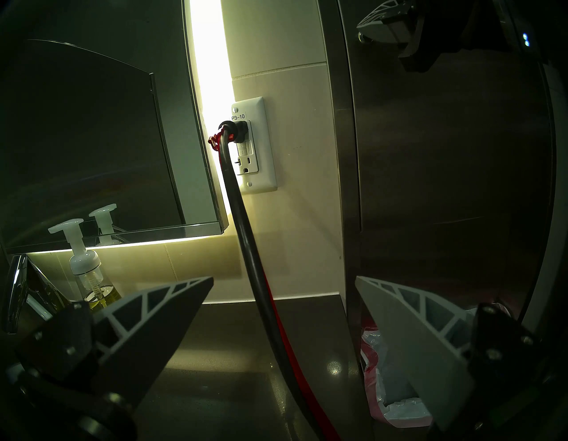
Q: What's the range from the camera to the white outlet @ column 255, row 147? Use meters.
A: 0.279 m
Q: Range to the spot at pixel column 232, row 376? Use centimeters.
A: 23.4 cm
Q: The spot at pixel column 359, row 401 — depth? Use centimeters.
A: 18.6 cm
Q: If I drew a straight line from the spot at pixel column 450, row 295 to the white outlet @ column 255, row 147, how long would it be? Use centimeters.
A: 41.3 cm
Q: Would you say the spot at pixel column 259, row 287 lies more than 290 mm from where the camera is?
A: no
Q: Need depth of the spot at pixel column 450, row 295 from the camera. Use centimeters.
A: 34.7 cm
